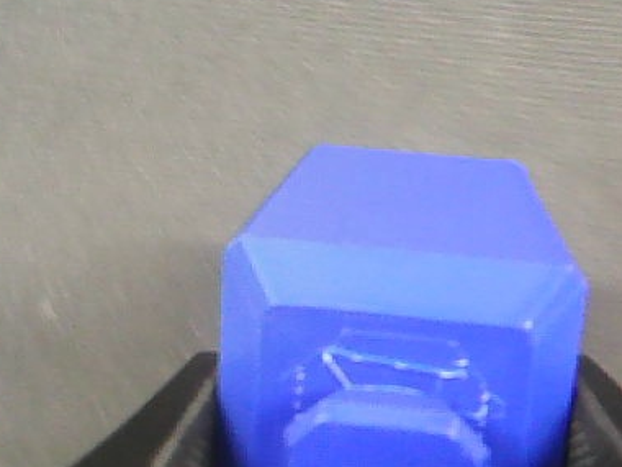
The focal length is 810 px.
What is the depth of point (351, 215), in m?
0.13
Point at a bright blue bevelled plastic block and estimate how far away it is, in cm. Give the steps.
Location: (403, 299)
Edges: (222, 355), (571, 386)
Size in the image = sqrt((571 - 222)^2 + (386 - 355)^2) = 350 px
Actual size ≈ 4.6 cm
Depth = focal length * actual size / size in the image = 810 * 4.6 / 350 = 10.6 cm
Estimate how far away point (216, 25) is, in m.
0.26
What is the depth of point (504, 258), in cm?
11.3
